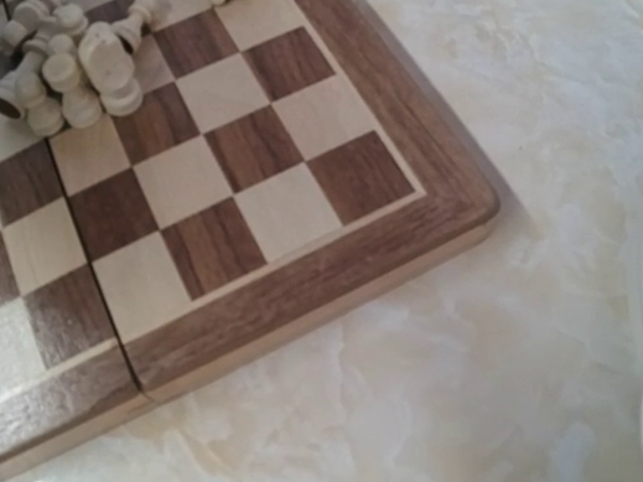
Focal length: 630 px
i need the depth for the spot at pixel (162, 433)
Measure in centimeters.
22.2 cm
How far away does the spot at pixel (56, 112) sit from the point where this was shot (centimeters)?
24.0 cm
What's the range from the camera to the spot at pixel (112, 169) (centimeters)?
23.7 cm
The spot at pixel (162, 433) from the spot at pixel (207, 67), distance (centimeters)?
14.7 cm
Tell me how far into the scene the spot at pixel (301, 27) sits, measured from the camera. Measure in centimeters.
26.2 cm
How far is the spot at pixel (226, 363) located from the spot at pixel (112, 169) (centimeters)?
8.8 cm
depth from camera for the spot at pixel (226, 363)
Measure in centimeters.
21.6 cm
